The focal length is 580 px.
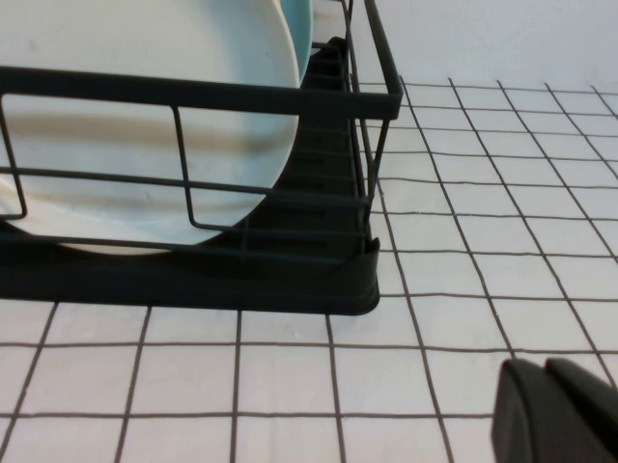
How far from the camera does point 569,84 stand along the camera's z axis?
1.994 ft

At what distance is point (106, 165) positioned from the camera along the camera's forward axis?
1.028 feet

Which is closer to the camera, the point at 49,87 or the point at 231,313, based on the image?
the point at 49,87

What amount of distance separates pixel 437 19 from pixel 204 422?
432 mm

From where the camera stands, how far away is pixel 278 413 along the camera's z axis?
0.294 m

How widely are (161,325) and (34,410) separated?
7.6 cm

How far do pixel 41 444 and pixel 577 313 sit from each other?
31.7cm

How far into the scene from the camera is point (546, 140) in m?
0.537

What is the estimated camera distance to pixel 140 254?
1.100 feet

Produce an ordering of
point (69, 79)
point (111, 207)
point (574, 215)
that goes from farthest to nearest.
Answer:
point (574, 215) → point (111, 207) → point (69, 79)

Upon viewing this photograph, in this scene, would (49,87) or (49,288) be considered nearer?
(49,87)

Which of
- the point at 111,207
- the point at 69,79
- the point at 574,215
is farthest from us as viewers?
the point at 574,215

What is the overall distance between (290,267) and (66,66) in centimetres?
15.8

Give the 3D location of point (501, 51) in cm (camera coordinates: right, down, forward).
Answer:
(19.6, -18.4, 57.7)

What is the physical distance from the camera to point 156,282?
334 millimetres

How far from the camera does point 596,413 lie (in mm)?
92

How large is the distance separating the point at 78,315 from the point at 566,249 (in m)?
0.332

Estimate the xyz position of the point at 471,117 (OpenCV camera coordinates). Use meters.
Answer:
(0.162, -0.115, 0.557)

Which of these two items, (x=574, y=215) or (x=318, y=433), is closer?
(x=318, y=433)

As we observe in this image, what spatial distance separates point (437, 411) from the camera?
30.6cm

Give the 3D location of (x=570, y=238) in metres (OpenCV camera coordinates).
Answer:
(0.199, 0.000, 0.435)

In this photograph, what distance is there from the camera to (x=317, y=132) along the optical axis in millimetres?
481

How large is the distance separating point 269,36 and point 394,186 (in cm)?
21.0
